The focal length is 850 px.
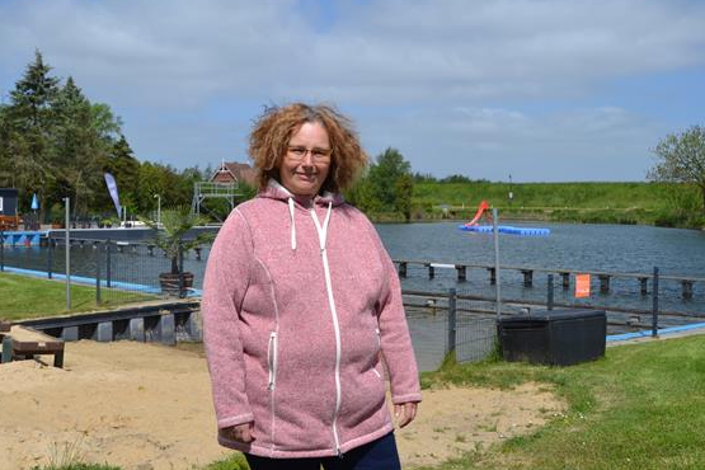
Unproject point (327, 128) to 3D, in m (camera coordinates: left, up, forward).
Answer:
(0.08, 0.35, 2.80)

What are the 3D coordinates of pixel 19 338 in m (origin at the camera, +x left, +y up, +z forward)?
(4.30, -1.34, 10.88)

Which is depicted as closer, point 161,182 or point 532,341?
point 532,341

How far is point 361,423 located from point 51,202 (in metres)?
62.2

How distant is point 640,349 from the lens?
11340 mm

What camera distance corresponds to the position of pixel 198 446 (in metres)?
6.49

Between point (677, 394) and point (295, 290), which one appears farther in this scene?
point (677, 394)

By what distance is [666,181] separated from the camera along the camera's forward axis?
242ft

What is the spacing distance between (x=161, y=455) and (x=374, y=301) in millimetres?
4066

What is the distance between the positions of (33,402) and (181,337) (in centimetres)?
926

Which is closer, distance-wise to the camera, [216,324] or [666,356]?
[216,324]

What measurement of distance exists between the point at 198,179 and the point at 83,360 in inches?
2373

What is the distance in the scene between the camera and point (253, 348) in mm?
2547

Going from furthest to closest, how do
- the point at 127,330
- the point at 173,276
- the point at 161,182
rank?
the point at 161,182 > the point at 173,276 > the point at 127,330

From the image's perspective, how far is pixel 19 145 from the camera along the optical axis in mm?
57960

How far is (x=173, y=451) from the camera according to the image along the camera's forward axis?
250 inches

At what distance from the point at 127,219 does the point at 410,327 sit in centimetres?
3681

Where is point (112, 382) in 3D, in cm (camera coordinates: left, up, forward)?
(251, -155, 882)

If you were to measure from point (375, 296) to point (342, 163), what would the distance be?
0.48m

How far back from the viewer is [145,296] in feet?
57.6

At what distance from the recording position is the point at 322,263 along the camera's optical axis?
8.64 ft

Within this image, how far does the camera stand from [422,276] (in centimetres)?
3439

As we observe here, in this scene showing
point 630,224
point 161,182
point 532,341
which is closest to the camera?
point 532,341
